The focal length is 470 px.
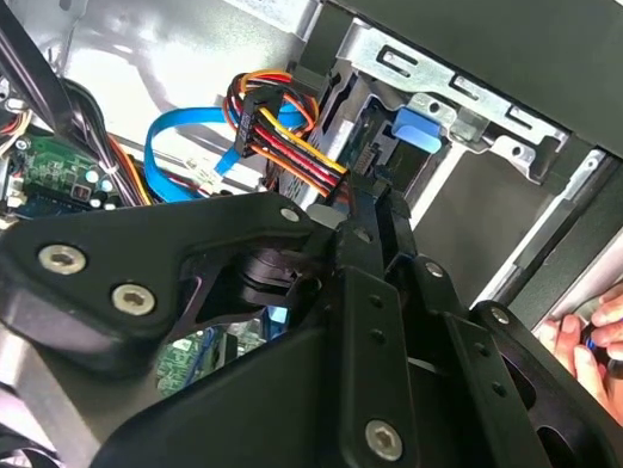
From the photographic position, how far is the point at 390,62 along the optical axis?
5.40 inches

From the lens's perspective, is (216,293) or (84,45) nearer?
(216,293)

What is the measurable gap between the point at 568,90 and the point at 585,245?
6.1cm

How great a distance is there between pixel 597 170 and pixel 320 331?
12.6 cm

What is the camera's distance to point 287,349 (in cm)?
8.3

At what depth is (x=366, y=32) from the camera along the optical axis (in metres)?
0.13

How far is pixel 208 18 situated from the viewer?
282 mm

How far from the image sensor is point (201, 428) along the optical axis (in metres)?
0.06

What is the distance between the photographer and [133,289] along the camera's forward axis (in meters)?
0.07

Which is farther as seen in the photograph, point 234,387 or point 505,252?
point 505,252

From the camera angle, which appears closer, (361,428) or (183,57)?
(361,428)

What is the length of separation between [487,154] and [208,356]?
25.0cm

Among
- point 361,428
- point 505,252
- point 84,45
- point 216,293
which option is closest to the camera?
point 361,428

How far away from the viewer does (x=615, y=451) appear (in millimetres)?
84

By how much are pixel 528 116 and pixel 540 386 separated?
8.7 centimetres

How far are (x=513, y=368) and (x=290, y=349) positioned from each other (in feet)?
0.19

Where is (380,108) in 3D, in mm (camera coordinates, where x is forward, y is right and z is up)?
(163, 24, 44)

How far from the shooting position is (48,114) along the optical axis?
193 mm

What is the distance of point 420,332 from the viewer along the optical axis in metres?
0.11

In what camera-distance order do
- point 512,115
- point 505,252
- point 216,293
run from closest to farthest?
point 216,293 < point 512,115 < point 505,252

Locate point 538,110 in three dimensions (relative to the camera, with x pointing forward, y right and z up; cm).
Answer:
(14.2, 7.0, 3.8)

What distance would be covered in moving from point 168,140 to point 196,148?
0.060 feet

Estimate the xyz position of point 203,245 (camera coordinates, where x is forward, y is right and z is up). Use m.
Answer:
(0.092, -0.021, -0.002)
